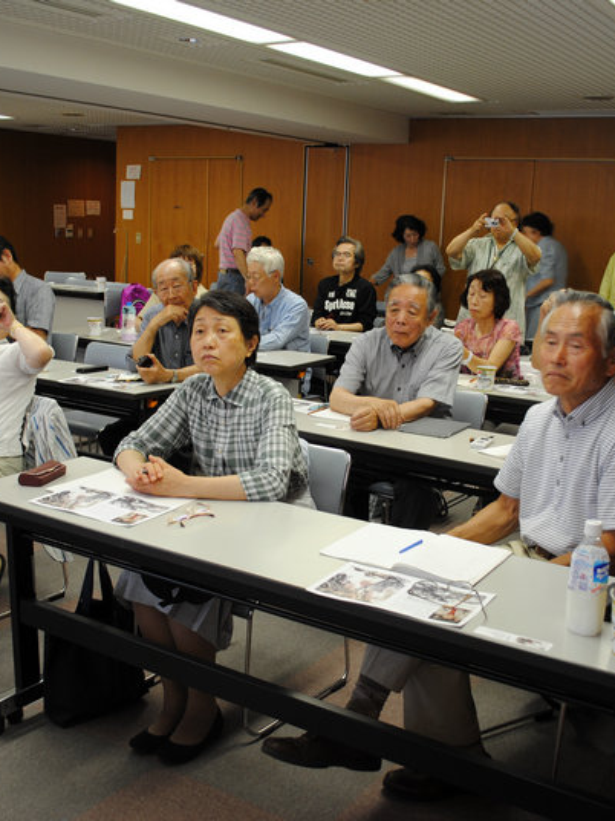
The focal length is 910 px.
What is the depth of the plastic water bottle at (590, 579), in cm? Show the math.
Edge pixels: (592, 519), (584, 637)
True span ~ 24.1 cm
Apparent span = sqrt((592 - 584)**2 + (637 - 519)**2) = 118 px
Depth = focal length * true span / apparent span = 910 * 24.1 / 118 = 185.9 cm
